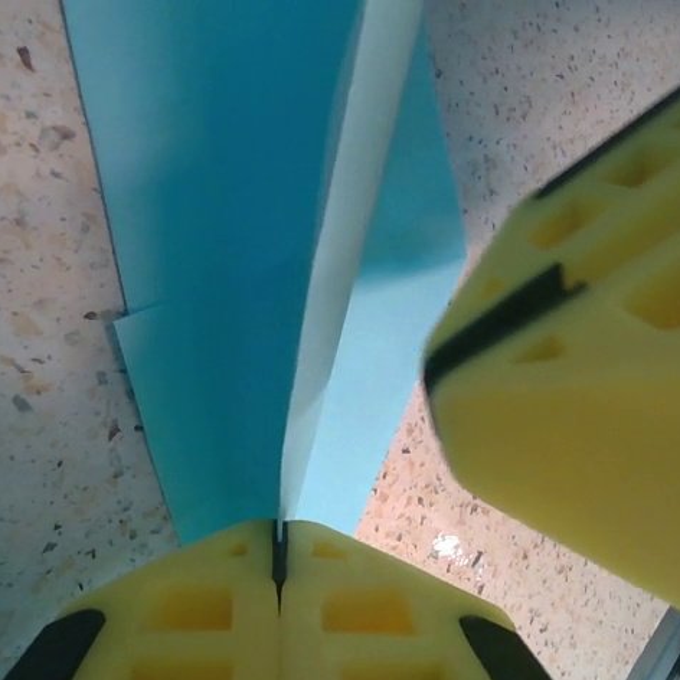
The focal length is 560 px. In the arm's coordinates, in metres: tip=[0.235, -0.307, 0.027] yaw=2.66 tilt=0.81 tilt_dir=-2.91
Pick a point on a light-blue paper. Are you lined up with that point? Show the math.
Light-blue paper: at (213, 100)
Spot straight below the gripper: (227, 527)
Gap right in the image ≈ -0.004 m
Gap up in the image ≈ 0.080 m
Image right, in the arm's axes = (cos(yaw), sin(yaw)) = (cos(2.66), sin(2.66)) = (-0.886, 0.463)
Image up, in the arm's axes = (-sin(yaw), cos(yaw)) = (-0.463, -0.886)
Move = gap right × image right + gap up × image up = -0.004 × (-0.886, 0.463) + 0.080 × (-0.463, -0.886) = (-0.033, -0.073) m
Goal = tip + move = (0.235, -0.307) + (-0.033, -0.073) = (0.202, -0.380) m
Length of the move = √((-0.033)² + (-0.073)²) = 0.080 m
Lined up (within 0.02 m)? 0.080 ≥ 0.02, so no
